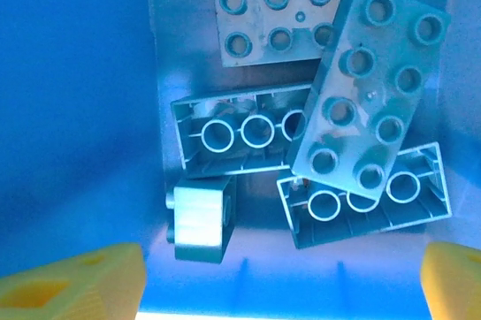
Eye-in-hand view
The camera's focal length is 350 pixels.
Does the right side of the frame lie nearer to the bigger blue brick located at (375, 67) than the left side does? Answer: Yes
Packing a shelf left to right in the order shown in the photo, does the bigger blue brick located at (375, 67) go in after or before the studs-up blue brick located at (274, 19)? Answer: After
